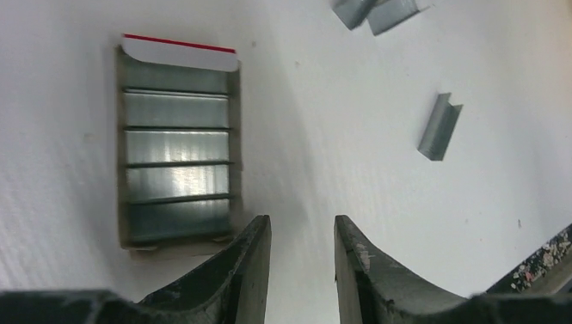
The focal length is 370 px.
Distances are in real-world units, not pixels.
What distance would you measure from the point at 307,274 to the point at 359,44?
11.1 cm

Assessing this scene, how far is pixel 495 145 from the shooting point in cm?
23.2

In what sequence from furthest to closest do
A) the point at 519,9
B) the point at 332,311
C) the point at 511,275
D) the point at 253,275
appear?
the point at 511,275, the point at 519,9, the point at 332,311, the point at 253,275

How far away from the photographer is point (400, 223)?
193 millimetres

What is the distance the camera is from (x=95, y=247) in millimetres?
126

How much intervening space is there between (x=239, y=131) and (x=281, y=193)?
0.033 m

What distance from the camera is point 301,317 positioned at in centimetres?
16.4

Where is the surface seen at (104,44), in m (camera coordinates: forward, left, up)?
(0.127, 0.060, 0.039)

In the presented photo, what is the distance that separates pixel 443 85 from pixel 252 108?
4.64 inches

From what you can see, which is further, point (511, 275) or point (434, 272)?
point (511, 275)

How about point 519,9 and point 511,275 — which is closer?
point 519,9

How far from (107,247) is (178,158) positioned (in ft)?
0.125

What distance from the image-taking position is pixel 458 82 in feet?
0.697

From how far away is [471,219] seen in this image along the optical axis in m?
0.222

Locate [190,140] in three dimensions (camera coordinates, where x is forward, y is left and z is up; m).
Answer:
(0.138, 0.035, 0.008)

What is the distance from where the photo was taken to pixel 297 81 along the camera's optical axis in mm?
162

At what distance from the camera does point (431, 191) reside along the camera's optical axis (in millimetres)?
203

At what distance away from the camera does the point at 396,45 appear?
18.9cm

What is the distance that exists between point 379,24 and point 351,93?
3.9cm

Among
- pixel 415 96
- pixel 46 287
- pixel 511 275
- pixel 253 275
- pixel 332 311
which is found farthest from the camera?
pixel 511 275

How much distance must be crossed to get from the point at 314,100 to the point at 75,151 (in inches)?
3.71

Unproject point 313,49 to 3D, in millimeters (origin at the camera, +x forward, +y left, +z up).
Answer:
(165, -12, 50)

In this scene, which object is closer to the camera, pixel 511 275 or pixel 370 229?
pixel 370 229
